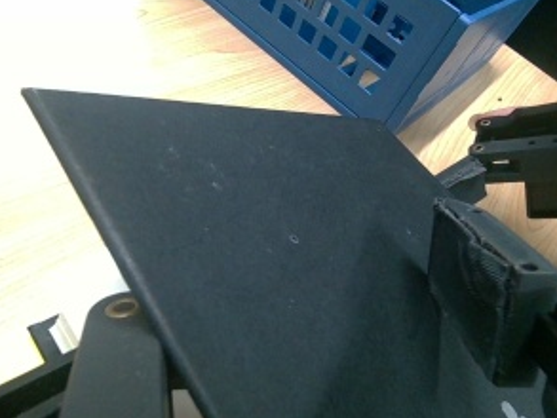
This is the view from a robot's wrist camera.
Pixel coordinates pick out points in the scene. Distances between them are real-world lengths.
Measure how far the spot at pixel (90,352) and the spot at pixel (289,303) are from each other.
3.3 centimeters.
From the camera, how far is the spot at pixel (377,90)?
24.7 centimeters.
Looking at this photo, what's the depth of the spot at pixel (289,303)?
7.6 centimeters.
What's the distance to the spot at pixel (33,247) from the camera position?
15.2 centimeters.
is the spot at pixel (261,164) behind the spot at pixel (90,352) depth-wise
Yes.
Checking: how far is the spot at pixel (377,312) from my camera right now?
8.7 centimeters.
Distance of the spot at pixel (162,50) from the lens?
24.7 centimeters.
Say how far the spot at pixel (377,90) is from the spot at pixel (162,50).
13.1 centimeters.
